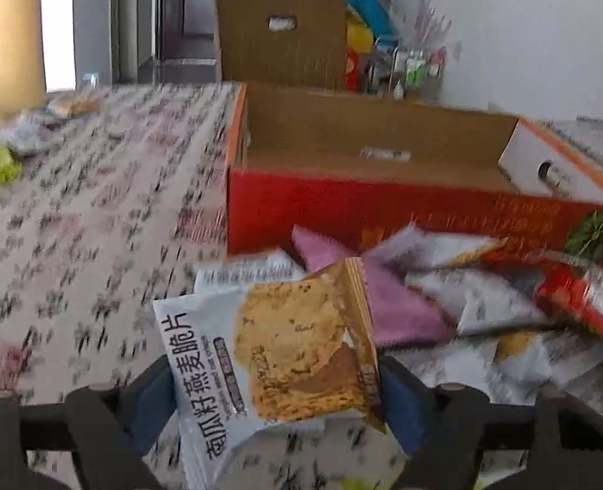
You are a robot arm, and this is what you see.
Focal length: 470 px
depth at the spot at x=375, y=73: 2.32 m
depth at the spot at x=189, y=71: 3.81 m
depth at the spot at x=280, y=479: 0.18 m
depth at the spot at x=398, y=20: 2.66 m
depth at the spot at x=79, y=149: 0.47 m
depth at the spot at x=451, y=96: 1.96 m
the spot at x=40, y=400 distance from lens: 0.20 m
the spot at x=375, y=73 to the spot at x=79, y=149 dist: 2.11 m
